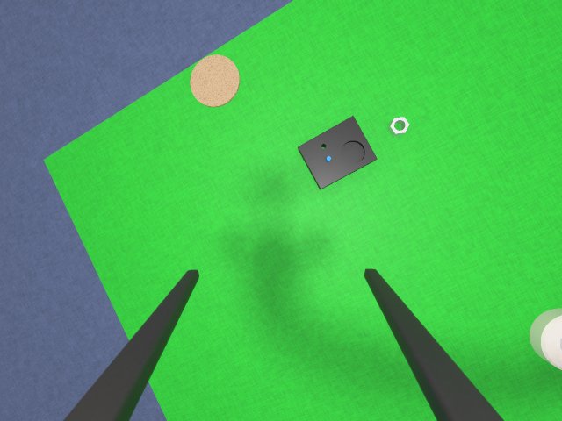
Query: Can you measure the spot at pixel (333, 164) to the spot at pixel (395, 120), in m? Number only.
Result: 0.122
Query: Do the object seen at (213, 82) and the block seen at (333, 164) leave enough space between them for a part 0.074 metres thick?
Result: Yes
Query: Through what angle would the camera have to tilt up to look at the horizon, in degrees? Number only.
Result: 83
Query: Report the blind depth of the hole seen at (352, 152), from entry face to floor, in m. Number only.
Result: 0.007
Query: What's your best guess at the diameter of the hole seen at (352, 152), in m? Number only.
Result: 0.039
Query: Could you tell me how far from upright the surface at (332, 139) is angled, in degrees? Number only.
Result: 90
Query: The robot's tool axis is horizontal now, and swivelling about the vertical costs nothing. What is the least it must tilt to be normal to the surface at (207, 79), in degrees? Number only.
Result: 90
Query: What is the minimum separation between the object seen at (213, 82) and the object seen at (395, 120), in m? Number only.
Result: 0.271
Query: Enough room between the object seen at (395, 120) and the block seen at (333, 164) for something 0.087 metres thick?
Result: No
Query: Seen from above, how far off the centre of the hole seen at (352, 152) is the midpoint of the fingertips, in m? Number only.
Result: 0.158
